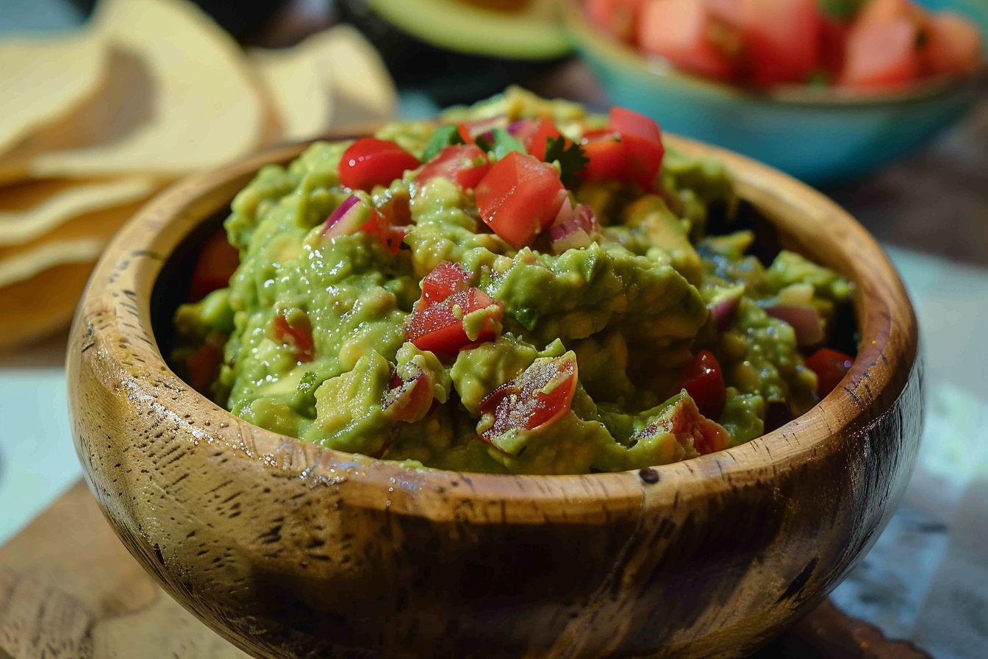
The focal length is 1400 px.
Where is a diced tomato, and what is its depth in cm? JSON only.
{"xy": [451, 324], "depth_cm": 25.2}
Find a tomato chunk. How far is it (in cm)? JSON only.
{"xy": [528, 401], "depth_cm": 24.4}
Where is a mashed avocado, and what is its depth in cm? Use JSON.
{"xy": [509, 298], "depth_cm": 25.5}
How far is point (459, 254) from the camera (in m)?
0.263
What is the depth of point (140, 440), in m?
0.242
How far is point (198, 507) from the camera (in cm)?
23.5
